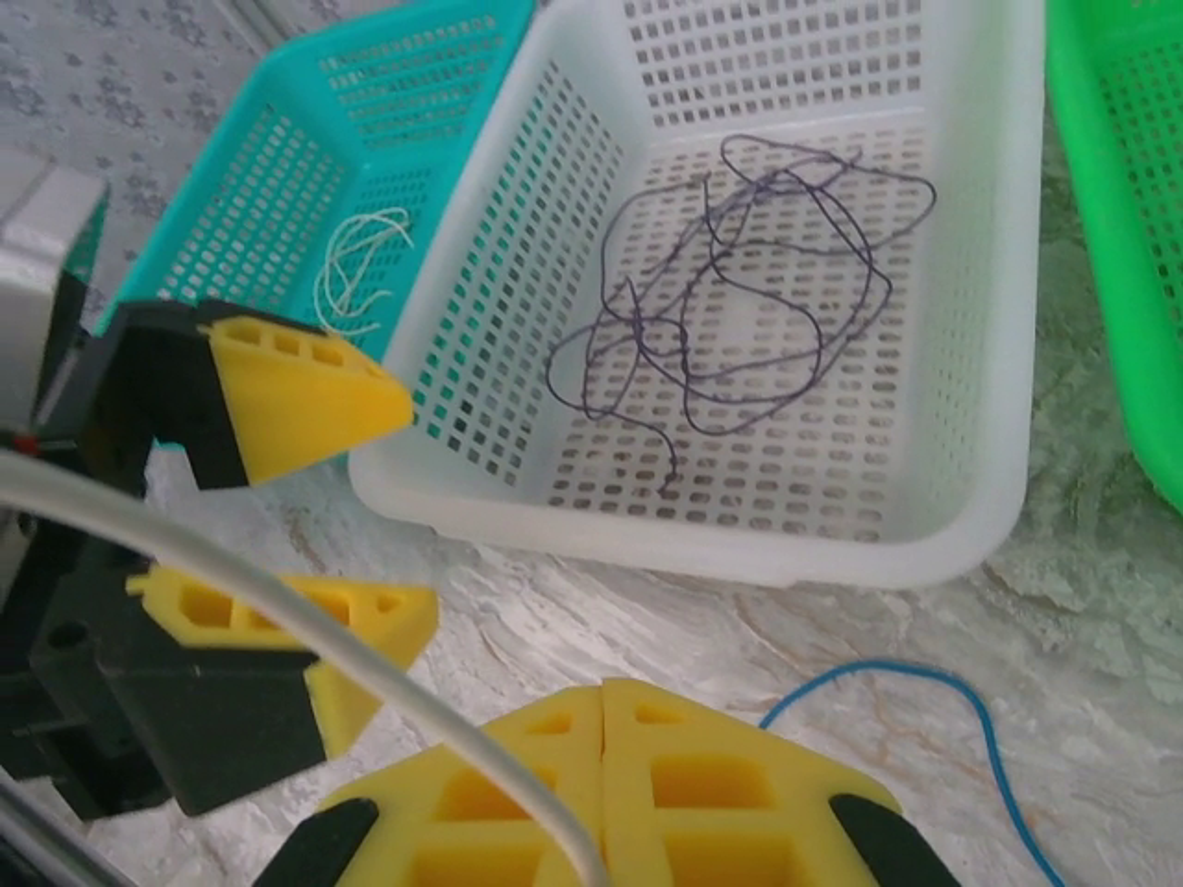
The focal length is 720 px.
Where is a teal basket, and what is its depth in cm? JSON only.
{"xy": [259, 204], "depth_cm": 55.4}
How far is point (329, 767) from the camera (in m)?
0.375
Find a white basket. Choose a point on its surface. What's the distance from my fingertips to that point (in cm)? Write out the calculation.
Where the fingertips would meet: pixel (602, 717), depth ~ 9.3 cm
White basket: pixel (740, 536), depth ~ 23.4 cm
Forward = object depth - fingertip depth = 23.4 - 9.3 = 14.1 cm
Right of the fingertips ~ 4.6 cm
Down from the fingertips ~ -0.5 cm
Straight-line distance = sqrt(forward**2 + right**2 + down**2) = sqrt(14.1**2 + 4.6**2 + (-0.5)**2) = 14.8 cm
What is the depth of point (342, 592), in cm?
16.2
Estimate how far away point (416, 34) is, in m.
0.516
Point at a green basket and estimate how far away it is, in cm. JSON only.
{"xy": [1109, 241], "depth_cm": 23.7}
